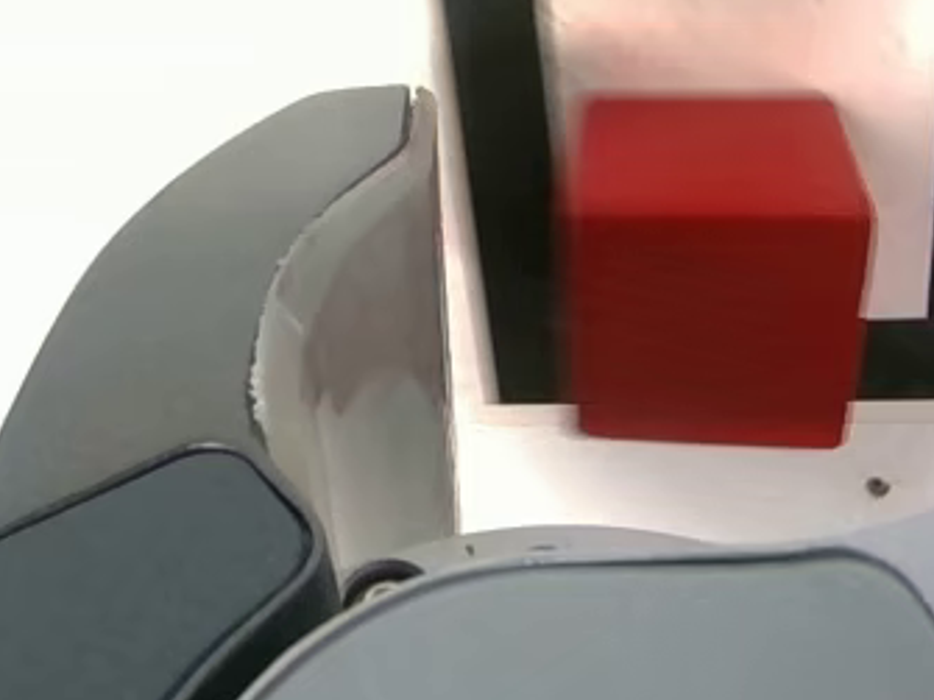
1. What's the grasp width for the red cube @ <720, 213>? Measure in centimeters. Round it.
4 cm
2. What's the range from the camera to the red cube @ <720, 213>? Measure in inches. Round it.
6 in
